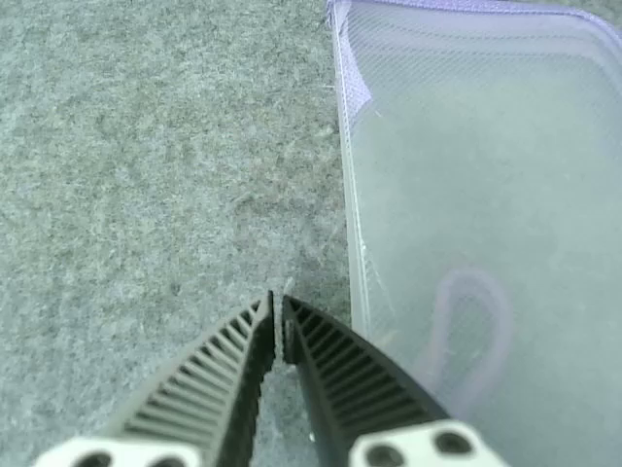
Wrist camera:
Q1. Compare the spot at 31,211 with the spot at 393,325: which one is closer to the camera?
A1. the spot at 393,325

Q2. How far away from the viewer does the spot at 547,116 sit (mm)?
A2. 185 mm

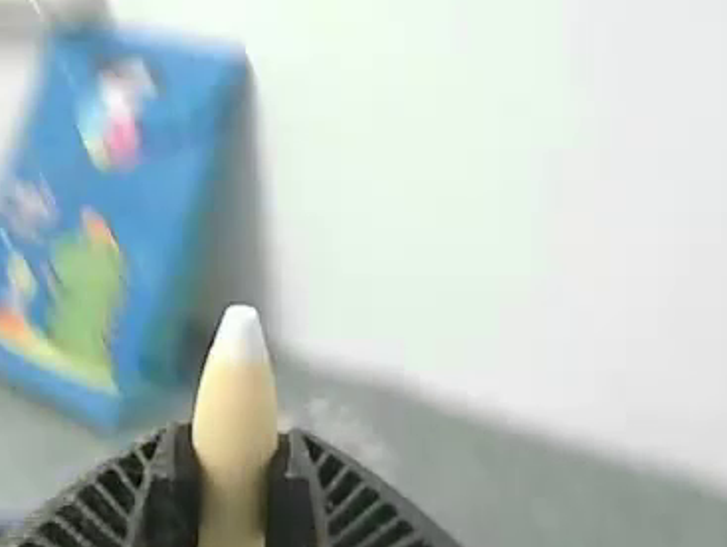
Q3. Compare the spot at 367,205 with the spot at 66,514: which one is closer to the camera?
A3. the spot at 66,514

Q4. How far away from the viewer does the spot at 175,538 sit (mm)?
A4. 110 mm

